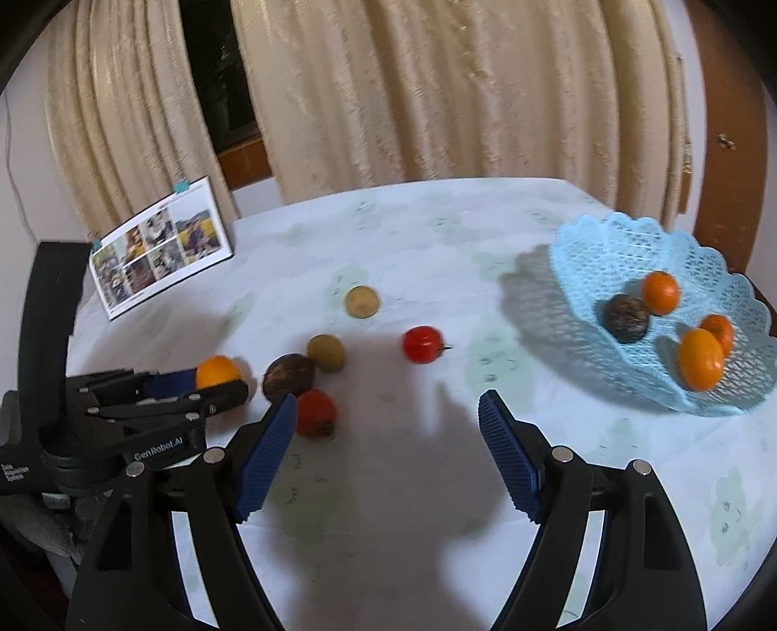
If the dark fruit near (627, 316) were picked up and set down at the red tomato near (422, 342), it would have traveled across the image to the left.
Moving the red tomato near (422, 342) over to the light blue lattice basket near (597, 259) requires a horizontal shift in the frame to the right.
